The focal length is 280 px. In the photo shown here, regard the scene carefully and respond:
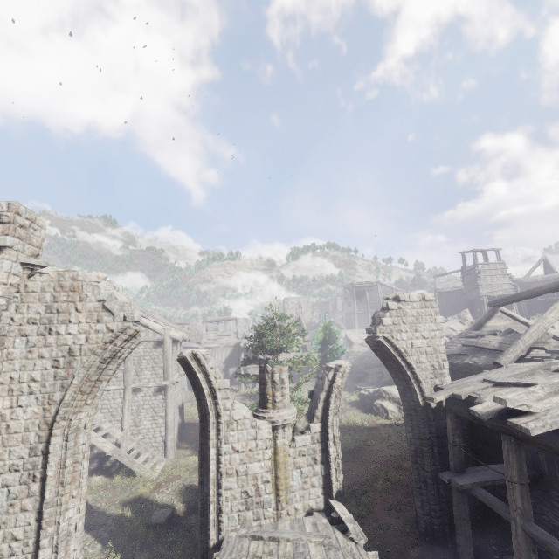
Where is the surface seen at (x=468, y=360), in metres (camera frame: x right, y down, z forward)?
(8.02, 3.43, 11.86)

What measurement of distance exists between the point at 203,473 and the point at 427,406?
7932mm

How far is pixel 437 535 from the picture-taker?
9453 mm

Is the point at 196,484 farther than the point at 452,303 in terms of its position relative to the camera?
No

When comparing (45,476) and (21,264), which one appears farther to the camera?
(21,264)

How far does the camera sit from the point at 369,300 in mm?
54375

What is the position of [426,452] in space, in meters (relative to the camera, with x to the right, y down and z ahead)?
(5.23, 6.16, 9.93)

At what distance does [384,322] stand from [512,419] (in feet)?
16.1

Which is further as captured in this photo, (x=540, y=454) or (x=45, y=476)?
(x=540, y=454)

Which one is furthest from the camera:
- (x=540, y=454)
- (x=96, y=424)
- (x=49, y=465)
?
(x=96, y=424)

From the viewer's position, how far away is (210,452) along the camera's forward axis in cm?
784

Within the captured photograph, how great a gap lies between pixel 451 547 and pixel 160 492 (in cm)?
1248

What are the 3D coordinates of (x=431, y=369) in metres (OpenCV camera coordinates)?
(5.88, 3.47, 10.84)

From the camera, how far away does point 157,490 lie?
13.9 m

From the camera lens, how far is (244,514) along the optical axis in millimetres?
7852

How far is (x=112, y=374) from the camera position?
8023mm

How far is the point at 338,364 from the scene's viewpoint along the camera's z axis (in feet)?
31.6

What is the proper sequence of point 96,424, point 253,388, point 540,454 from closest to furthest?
point 540,454, point 96,424, point 253,388

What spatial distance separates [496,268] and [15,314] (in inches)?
1607

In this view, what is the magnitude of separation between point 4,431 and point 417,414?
40.9ft

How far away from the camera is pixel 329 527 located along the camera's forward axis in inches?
254

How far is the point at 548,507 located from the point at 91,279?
14.9 metres

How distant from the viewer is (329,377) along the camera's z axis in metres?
9.47
